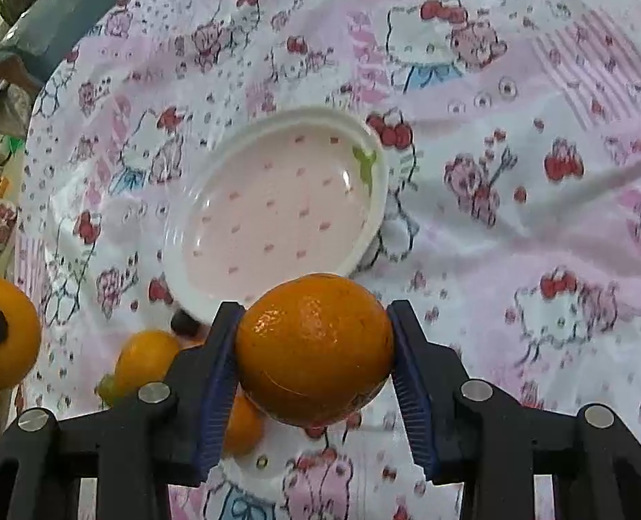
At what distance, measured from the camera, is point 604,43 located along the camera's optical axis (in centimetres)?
24.0

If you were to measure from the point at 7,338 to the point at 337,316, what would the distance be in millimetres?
182

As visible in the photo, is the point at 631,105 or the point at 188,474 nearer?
the point at 188,474

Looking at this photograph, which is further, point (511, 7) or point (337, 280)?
point (511, 7)

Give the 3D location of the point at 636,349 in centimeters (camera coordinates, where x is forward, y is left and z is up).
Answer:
(17.7, -16.9, -5.4)

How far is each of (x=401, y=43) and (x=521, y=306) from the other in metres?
0.28

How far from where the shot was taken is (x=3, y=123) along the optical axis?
0.73 metres

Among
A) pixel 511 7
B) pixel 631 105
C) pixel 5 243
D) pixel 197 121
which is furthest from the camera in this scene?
pixel 5 243

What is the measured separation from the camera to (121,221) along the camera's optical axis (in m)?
0.40

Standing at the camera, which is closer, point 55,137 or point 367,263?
point 367,263

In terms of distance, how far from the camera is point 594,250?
0.713 ft

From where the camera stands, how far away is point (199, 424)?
0.08 metres

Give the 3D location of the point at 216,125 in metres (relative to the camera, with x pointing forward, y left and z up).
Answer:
(0.409, 0.107, 0.137)

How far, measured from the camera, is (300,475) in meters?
0.23

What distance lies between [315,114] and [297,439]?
256 mm

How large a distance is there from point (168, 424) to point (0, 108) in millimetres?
995

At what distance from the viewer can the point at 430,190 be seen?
0.28 metres

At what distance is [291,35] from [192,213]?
22.2cm

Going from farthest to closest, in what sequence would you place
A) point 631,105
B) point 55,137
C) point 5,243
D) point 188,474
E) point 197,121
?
point 5,243
point 55,137
point 197,121
point 631,105
point 188,474

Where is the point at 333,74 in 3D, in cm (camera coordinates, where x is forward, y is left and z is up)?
(38.4, -1.3, 18.0)

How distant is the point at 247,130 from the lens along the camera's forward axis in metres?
0.37

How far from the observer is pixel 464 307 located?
0.24 meters

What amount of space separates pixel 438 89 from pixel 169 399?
314mm
